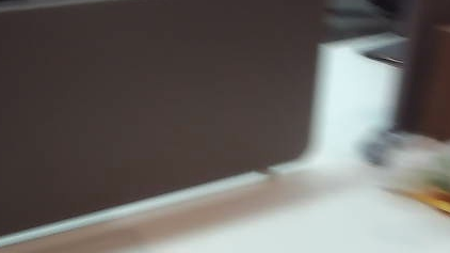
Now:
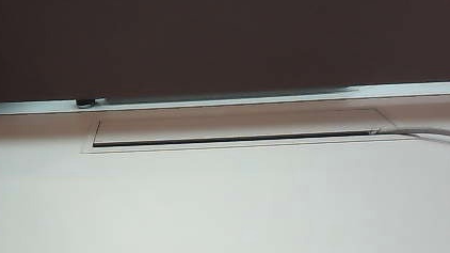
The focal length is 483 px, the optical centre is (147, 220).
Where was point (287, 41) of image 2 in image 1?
[51, 189]
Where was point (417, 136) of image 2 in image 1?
out of view
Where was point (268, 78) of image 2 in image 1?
[42, 218]
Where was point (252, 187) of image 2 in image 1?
out of view
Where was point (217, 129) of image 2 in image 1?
out of view
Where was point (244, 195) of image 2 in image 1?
out of view
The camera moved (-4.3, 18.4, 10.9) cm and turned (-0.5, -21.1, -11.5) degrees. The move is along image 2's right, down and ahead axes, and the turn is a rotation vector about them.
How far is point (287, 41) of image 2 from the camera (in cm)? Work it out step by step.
Match in image 1: (51, 189)
Lens distortion: small
Without the rotation = (51, 189) rotated by (0.5, 21.1, 11.5) degrees = (238, 184)
Parallax in y = 184 - 41 = 143 px
Pixels from centre = 184 - 220 = -36 px
Depth = (focal length × move down - pixels from centre × move ahead) / parallax = (483 × 18.4 - (-36) × 10.9) / 143 = (8887.2 - (-392.4)) / 143 = 9279.6 / 143 = 64.9 cm
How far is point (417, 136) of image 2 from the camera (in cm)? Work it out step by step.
Match in image 1: out of view, so can't triangulate
Depth ≈ 57.7 cm
